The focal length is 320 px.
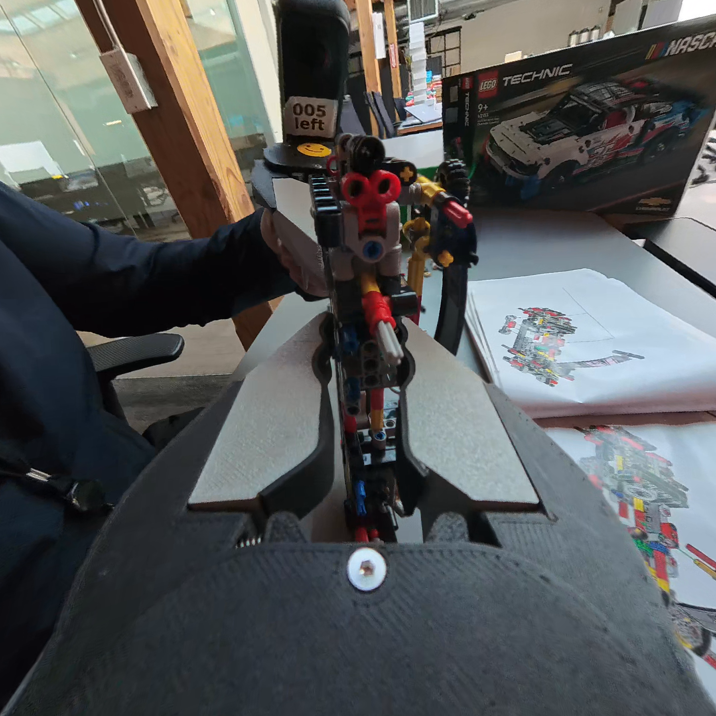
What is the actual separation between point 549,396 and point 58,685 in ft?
0.999

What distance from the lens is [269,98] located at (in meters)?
4.158

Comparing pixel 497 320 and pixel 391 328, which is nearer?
pixel 391 328

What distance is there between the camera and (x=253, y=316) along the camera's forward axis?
4.058 feet

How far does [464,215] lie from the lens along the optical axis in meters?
0.096

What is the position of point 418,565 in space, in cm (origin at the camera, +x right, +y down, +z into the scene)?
(1.0, 3.2, 5.1)

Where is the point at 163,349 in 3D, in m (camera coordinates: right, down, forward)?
(-0.310, -0.015, 0.522)

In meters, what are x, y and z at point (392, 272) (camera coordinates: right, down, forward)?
(0.012, -0.029, 0.108)

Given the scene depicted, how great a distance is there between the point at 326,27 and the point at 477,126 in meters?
0.628

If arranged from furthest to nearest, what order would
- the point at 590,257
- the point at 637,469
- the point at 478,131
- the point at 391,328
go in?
the point at 478,131 → the point at 590,257 → the point at 637,469 → the point at 391,328

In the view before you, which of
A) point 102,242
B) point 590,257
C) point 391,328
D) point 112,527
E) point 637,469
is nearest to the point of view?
point 112,527

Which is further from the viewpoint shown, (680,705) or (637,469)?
(637,469)

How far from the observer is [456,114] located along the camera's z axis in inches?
26.56

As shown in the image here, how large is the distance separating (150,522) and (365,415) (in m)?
0.100

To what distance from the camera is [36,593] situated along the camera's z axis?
266 mm

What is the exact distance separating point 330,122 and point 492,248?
16.89 inches

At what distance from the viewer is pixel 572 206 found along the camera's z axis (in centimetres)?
63.8

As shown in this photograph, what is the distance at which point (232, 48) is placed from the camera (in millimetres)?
3625

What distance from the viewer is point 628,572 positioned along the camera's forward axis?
54 mm

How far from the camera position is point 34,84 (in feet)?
8.782

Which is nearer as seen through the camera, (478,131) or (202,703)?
(202,703)

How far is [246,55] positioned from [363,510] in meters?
5.226
